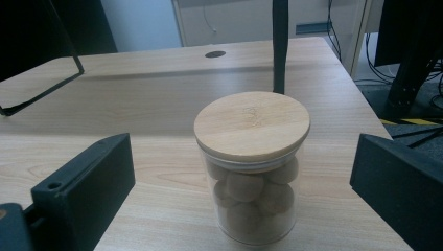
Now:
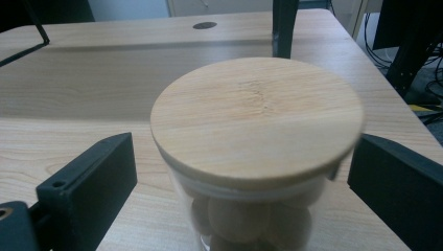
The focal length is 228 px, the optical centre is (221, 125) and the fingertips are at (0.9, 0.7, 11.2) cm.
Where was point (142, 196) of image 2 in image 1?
[175, 189]
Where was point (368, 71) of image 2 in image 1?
[351, 92]
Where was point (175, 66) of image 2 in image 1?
[191, 90]
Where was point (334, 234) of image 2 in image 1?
[313, 211]
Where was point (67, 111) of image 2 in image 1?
[108, 129]
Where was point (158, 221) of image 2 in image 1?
[188, 205]
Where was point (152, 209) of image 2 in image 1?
[182, 198]
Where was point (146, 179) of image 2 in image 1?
[177, 178]
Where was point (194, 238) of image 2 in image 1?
[217, 213]
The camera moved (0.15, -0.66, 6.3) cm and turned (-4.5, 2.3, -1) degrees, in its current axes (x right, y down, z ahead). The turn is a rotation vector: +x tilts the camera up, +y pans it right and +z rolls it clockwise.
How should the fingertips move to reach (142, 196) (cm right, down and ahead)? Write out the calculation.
Match in image 1: (175, 189)
Lens distortion: small
With the camera's turn undone = (175, 189) rotated by (4.5, -2.3, 1) degrees = (165, 170)
Parallax in y = 170 - 196 = -26 px
Pixels from centre = 170 - 125 = 45 px
Depth = (focal length × move down - pixels from centre × move ahead) / parallax = (228 × (-0.66) - 45 × 6.3) / (-26) = (-150.48 - 283.5) / (-26) = -433.98 / (-26) = 16.7 cm
Right of the camera = (x - centre x) × depth / focal length = (142 - 221) × 16.7 / 228 = -5.8 cm
Down from the camera = (y - centre y) × depth / focal length = (196 - 125) × 16.7 / 228 = 5.2 cm
Offset = (right, down, depth) - fingertips = (-5.8, 5.2, 16.7) - (0.9, 0.7, 11.2) = (-6.7, 4.5, 5.5) cm
Is that point where the fingertips would close? no
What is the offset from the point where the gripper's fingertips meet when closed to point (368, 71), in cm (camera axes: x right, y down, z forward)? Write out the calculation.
Match in image 1: (351, 92)
Lens distortion: small
With the camera's turn undone = (351, 92) rotated by (4.5, -2.3, 1) degrees = (342, 77)
Parallax in x = 342 - 368 = -26 px
Pixels from centre = 342 - 221 = 121 px
Depth = (focal length × move right - pixels from centre × move ahead) / parallax = (228 × 0.15 - 121 × 6.3) / (-26) = (34.2 - 762.3) / (-26) = -728.1 / (-26) = 28.0 cm
Right of the camera ≈ 18.3 cm
Down from the camera ≈ -6.7 cm
Offset = (right, down, depth) - fingertips = (18.3, -6.7, 28.0) - (0.9, 0.7, 11.2) = (17.4, -7.4, 16.8) cm
Is that point where the fingertips would close? no
